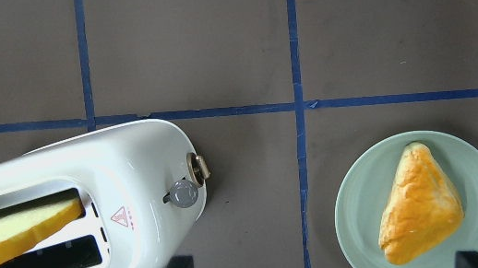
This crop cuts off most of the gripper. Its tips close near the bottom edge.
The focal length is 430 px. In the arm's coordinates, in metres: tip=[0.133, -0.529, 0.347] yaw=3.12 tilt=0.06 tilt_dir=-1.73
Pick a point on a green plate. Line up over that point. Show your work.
Green plate: pixel (364, 191)
Where the gripper would land: (298, 146)
Error right in the picture ~ 0.078 m
Error up in the picture ~ -0.053 m
Picture right, in the arm's axes = (cos(yaw), sin(yaw)) = (cos(3.12), sin(3.12)) = (-1.000, 0.022)
Picture up, in the arm's axes = (-sin(yaw), cos(yaw)) = (-0.022, -1.000)
Move = error right * picture right + error up * picture up = 0.078 * (-1.000, 0.022) + (-0.053) * (-0.022, -1.000) = (-0.077, 0.055) m
Target = tip + move = (0.133, -0.529) + (-0.077, 0.055) = (0.056, -0.474) m
Length of the move = sqrt((-0.077)**2 + 0.055**2) = 0.095 m
Lined up before moving (within 0.02 m)? 0.095 >= 0.02, so no
